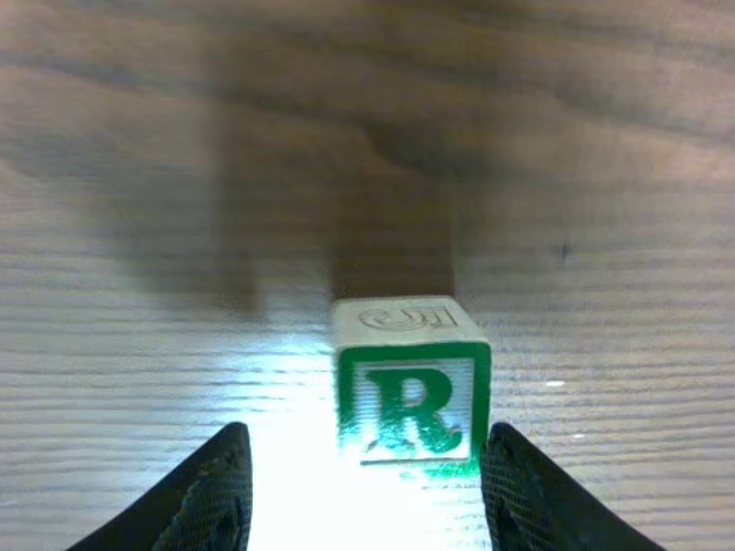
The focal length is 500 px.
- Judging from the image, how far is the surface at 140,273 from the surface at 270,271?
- Best guess: 1.2 in.
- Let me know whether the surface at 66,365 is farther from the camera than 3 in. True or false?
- true
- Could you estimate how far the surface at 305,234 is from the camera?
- 4.6 in.
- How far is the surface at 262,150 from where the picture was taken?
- 4.4 in or so.
